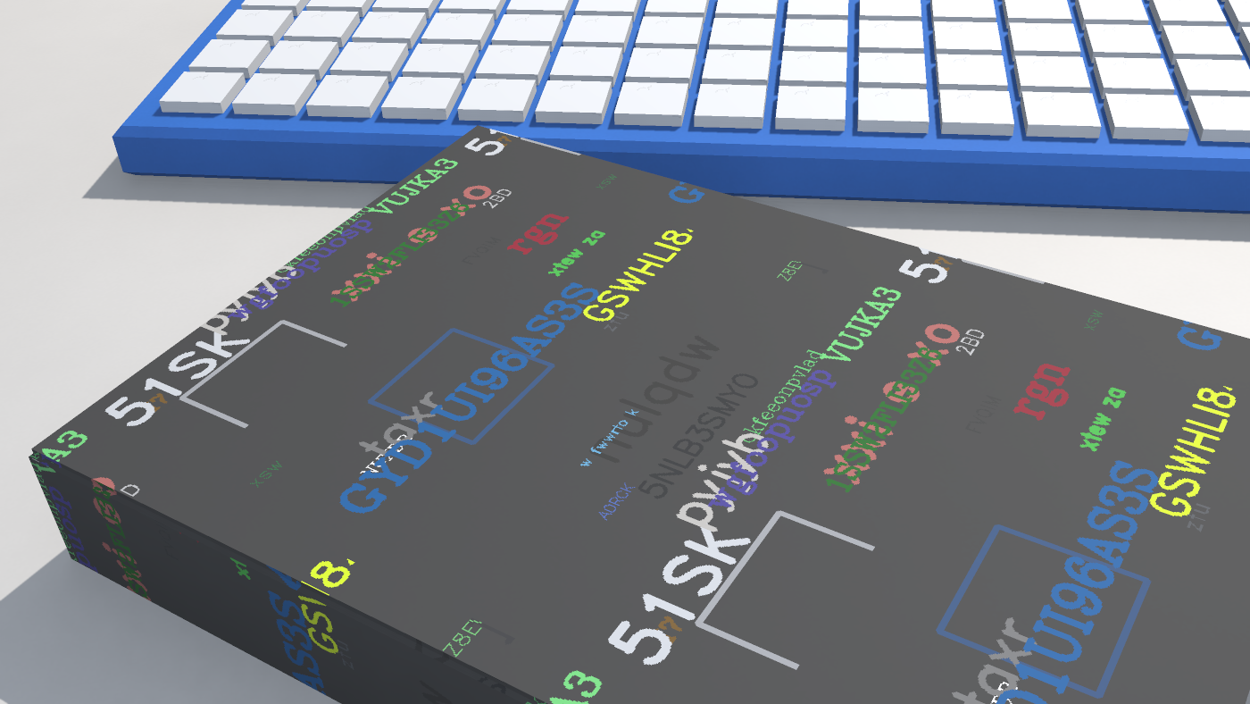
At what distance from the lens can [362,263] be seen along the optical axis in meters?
0.263

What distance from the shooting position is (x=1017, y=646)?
0.602 feet

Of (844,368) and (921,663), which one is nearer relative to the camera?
(921,663)

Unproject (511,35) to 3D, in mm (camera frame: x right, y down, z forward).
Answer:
(-30, -83, 360)

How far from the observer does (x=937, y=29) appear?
0.351 m

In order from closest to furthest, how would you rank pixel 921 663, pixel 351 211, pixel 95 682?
pixel 921 663 < pixel 95 682 < pixel 351 211

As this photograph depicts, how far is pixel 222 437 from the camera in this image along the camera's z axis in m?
0.225

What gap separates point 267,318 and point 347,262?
2.1 cm

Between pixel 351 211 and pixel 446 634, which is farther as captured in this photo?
pixel 351 211

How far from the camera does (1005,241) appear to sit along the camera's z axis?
0.304 m

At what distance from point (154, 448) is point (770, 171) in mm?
155

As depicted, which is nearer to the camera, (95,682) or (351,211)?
(95,682)

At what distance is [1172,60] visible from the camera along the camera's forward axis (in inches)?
13.22

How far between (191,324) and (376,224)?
51 millimetres

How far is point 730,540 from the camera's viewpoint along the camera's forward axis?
0.201m

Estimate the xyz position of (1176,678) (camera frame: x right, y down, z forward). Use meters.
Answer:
(0.072, 0.042, 0.178)

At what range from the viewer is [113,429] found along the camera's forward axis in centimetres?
22.7

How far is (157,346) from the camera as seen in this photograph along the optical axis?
287 millimetres

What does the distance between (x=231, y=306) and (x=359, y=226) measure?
0.033 meters

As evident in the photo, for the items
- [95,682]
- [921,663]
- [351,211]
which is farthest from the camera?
[351,211]

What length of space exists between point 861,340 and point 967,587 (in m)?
0.058

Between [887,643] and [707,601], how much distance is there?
0.025m

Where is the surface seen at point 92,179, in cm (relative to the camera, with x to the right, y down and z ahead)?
(-13.4, -4.3, 34.4)
